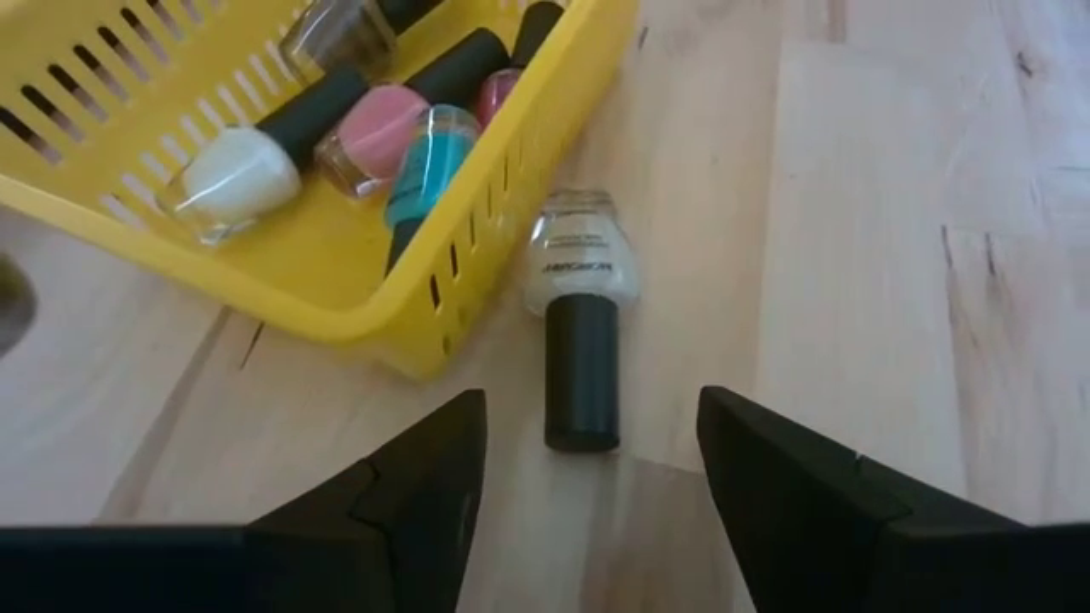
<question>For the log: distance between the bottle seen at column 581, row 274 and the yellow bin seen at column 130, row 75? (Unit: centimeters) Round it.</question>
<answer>12</answer>
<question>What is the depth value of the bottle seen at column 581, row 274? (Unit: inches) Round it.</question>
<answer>5</answer>
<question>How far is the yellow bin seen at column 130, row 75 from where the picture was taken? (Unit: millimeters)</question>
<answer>132</answer>
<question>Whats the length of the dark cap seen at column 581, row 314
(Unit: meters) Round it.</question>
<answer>0.03</answer>
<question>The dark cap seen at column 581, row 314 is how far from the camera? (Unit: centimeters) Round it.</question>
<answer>12</answer>
